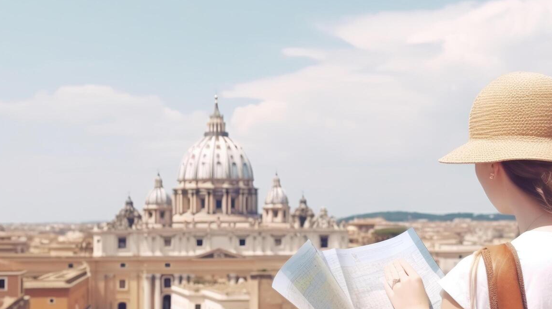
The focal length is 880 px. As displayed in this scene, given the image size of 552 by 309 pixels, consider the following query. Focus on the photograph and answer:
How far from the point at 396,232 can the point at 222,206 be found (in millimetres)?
12770

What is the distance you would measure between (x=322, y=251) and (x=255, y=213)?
62.5 meters

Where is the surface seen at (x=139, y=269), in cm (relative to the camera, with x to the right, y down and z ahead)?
(-847, 715, 5493)

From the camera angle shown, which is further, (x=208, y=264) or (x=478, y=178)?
(x=208, y=264)

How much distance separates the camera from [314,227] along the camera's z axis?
60466 mm

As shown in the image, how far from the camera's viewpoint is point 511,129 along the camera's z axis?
1829 millimetres

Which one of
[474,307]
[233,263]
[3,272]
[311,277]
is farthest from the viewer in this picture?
[233,263]

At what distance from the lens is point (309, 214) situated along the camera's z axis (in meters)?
64.4

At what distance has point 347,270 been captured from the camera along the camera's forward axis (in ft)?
7.79

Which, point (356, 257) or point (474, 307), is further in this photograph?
point (356, 257)

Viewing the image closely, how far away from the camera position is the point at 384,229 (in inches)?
2920

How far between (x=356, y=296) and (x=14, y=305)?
21.1 metres

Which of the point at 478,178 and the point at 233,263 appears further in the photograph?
the point at 233,263

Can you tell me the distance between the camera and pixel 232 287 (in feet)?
118

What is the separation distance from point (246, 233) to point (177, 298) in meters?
15.3

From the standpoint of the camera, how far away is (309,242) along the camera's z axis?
90.7 inches

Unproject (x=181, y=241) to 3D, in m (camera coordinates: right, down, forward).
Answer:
(-6.09, 5.62, 56.87)

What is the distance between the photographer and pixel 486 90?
188 centimetres

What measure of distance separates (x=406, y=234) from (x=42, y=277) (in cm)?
2947

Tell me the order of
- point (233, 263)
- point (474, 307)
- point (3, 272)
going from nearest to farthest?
1. point (474, 307)
2. point (3, 272)
3. point (233, 263)

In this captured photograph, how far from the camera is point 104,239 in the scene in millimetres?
55841

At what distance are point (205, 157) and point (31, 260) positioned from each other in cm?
1901

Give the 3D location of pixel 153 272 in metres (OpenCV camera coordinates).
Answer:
(-7.59, 7.32, 54.86)
